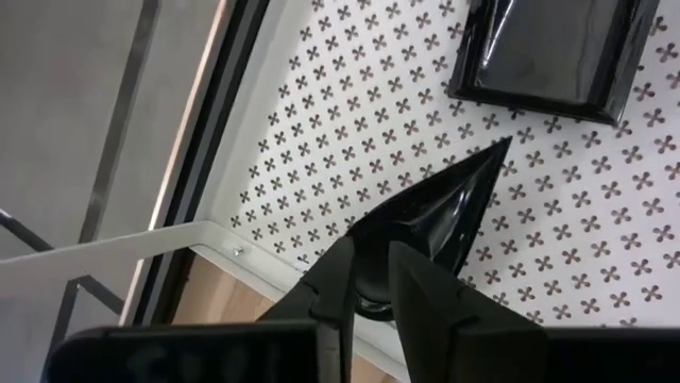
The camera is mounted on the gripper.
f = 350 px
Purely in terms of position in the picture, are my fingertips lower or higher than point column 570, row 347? Higher.
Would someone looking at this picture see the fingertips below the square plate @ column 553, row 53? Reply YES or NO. YES.
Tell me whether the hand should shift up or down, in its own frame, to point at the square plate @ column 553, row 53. up
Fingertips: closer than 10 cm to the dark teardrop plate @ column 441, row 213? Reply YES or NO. YES.
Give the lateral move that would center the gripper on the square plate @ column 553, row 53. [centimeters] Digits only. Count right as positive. 7.4
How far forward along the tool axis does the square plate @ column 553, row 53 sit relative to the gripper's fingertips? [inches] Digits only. 2.1
